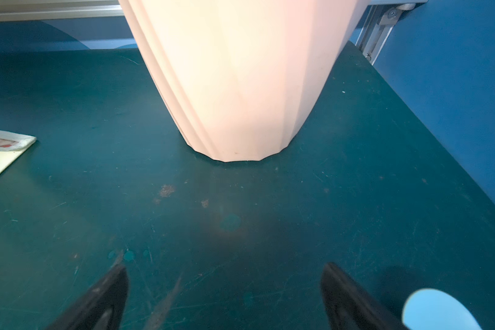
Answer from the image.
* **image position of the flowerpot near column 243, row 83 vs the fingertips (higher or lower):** Higher
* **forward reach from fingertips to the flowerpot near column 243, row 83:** 8.3 cm
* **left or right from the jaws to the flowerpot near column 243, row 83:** Right
